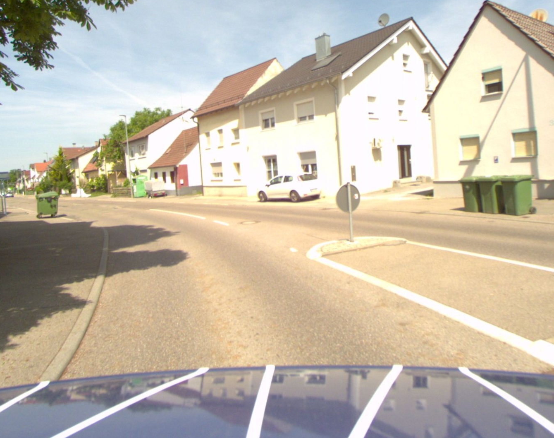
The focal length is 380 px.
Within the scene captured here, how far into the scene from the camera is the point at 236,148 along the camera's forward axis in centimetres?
2567

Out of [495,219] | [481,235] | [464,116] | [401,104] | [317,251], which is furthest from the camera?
[401,104]

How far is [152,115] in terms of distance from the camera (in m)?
46.1

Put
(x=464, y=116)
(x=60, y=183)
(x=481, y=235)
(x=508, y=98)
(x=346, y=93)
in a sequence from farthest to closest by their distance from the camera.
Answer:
(x=60, y=183)
(x=346, y=93)
(x=464, y=116)
(x=508, y=98)
(x=481, y=235)

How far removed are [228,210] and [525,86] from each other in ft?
42.2

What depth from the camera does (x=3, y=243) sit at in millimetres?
12567

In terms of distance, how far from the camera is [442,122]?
14956 millimetres

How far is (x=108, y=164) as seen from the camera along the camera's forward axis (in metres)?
50.2

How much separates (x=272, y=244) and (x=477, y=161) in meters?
9.60

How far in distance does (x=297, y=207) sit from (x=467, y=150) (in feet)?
24.3

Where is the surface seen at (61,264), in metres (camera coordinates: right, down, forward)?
(-4.68, 0.95, 8.24)

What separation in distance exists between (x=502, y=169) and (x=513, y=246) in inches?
278

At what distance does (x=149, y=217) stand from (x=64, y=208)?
1579cm

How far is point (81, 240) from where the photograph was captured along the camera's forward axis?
40.0ft

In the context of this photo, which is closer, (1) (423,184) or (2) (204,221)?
(2) (204,221)

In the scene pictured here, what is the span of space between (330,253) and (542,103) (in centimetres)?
992

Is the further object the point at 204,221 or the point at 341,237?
the point at 204,221

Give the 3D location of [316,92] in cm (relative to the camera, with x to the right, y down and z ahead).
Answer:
(207, -665, 1918)

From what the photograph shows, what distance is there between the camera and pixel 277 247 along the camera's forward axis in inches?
356

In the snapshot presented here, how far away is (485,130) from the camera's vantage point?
13.7 metres

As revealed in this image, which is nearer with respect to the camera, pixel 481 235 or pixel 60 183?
pixel 481 235

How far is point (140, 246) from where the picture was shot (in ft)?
34.6

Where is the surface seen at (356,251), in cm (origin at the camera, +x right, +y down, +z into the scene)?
(155, 63, 757)
